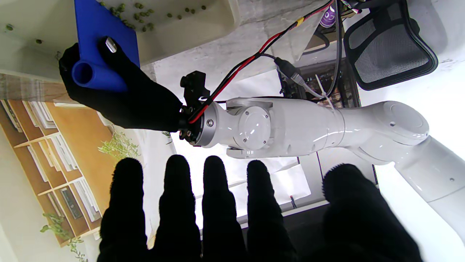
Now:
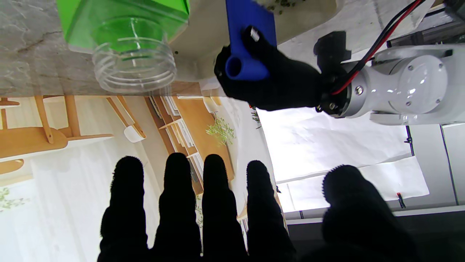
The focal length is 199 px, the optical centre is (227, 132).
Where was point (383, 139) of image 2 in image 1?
hidden
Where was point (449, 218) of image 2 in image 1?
[323, 210]
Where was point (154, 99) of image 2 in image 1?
[11, 105]
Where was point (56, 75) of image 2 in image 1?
out of view
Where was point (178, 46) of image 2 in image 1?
[37, 29]
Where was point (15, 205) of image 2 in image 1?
out of view
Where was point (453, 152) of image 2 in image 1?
[322, 159]
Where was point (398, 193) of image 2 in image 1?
[290, 196]
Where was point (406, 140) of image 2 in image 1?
hidden
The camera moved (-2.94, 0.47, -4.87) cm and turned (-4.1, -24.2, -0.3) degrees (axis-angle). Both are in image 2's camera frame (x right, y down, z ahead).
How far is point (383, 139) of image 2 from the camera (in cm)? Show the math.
Match in image 1: hidden, so can't triangulate
Depth ≈ 151.8 cm
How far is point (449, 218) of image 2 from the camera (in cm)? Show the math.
Match in image 1: (323, 210)
Lens distortion: too large to triangulate
Depth ≈ 230.1 cm
